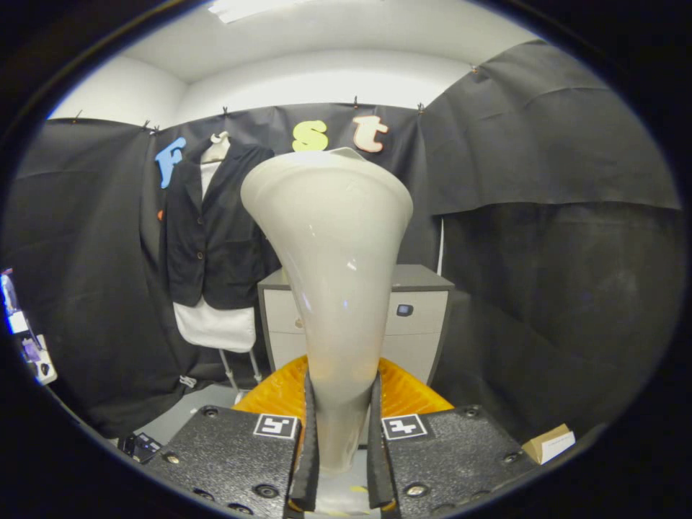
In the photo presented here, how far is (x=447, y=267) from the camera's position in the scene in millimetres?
1160

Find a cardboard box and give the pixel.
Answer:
(549, 442)

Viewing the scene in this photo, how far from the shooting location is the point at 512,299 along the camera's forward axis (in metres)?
0.69

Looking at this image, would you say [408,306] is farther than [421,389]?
Yes

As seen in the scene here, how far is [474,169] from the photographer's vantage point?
76.9 cm

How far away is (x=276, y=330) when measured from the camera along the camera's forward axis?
556mm

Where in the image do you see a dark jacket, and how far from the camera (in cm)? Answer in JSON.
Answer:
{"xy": [214, 231], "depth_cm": 62.5}

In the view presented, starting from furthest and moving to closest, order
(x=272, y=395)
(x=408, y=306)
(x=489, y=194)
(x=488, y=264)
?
(x=488, y=264) → (x=489, y=194) → (x=408, y=306) → (x=272, y=395)

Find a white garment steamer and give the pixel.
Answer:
(333, 274)

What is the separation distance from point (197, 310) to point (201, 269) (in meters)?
0.16

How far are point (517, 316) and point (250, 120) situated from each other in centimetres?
176.6

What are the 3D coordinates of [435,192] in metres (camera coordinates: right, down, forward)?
(0.464, -0.402, 1.096)

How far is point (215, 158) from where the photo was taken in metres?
0.65

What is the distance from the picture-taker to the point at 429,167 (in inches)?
44.22

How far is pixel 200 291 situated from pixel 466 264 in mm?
1094

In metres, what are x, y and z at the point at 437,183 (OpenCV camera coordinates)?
(0.469, -0.448, 1.065)

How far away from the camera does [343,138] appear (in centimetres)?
110.7

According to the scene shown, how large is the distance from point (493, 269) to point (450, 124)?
0.81 metres

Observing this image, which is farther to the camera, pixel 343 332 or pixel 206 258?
pixel 206 258

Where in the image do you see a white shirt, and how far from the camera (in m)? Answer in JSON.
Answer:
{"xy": [216, 326], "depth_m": 0.614}

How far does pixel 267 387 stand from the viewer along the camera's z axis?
9.2 centimetres
